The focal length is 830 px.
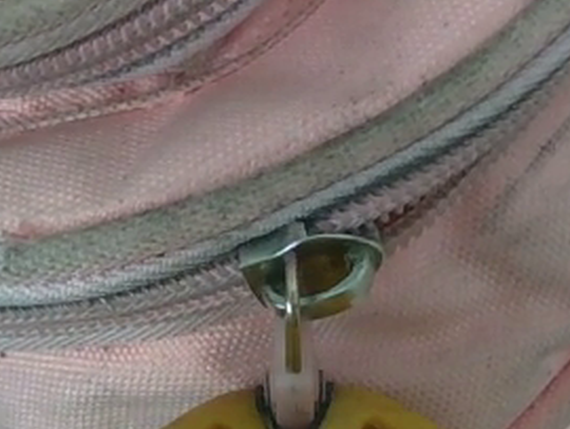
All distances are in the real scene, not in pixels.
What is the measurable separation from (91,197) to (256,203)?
0.68 inches

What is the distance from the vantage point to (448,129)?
8.3 cm

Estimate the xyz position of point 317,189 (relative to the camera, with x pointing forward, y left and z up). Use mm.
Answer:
(81, -3, 3)

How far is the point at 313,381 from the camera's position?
0.278 ft

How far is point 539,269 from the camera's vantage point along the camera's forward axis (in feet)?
0.322

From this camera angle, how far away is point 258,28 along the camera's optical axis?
0.088 metres

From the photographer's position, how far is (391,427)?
8.4 cm

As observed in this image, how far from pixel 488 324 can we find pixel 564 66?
3.1 centimetres

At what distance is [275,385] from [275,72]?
0.104 feet

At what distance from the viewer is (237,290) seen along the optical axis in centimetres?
8.6

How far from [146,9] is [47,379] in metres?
0.043

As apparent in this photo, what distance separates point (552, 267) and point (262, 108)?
1.59 inches

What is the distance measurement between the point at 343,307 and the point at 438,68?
2.5 cm

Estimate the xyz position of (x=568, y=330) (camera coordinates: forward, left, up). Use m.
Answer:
(0.102, -0.034, -0.014)

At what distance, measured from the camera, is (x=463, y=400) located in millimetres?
98

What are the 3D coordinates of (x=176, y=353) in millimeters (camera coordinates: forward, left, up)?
(92, 12, -15)

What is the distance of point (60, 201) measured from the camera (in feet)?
0.280

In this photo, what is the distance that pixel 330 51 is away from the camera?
0.281 ft
